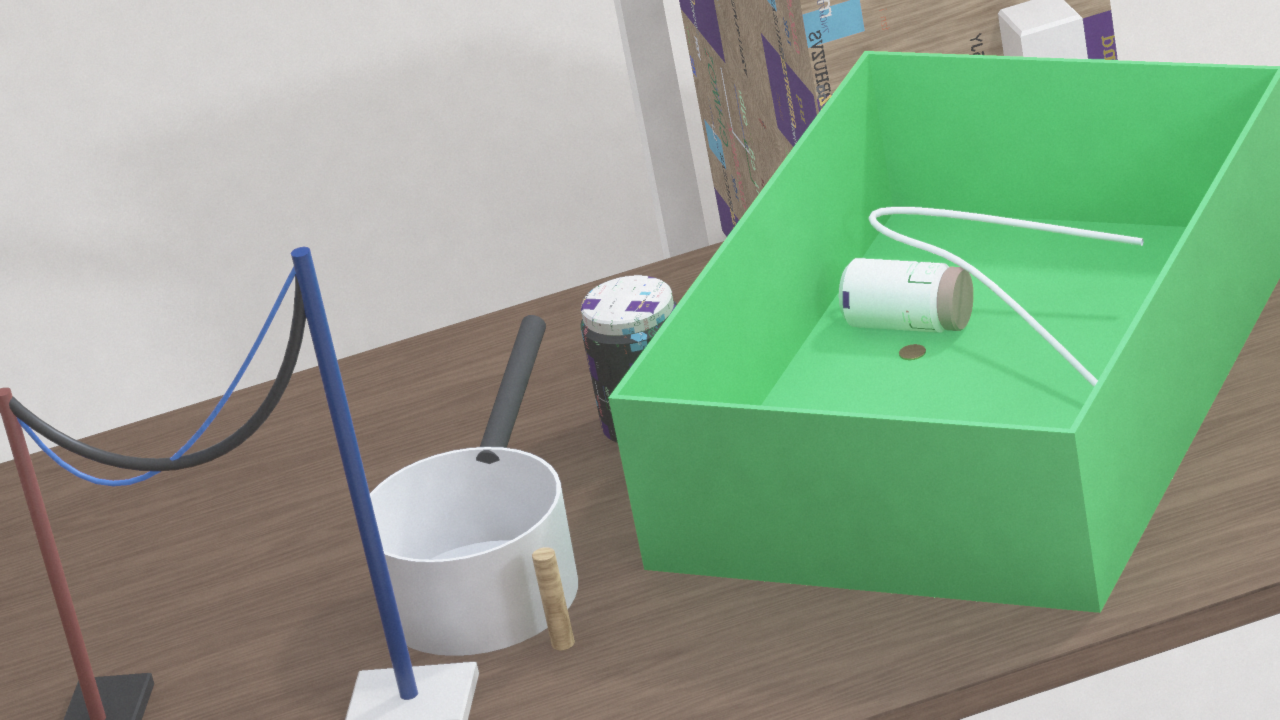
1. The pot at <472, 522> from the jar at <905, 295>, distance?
0.45 metres
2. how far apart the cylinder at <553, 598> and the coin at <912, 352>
0.49 metres
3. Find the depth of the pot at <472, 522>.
3.61 metres
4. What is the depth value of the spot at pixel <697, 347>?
3.61 metres
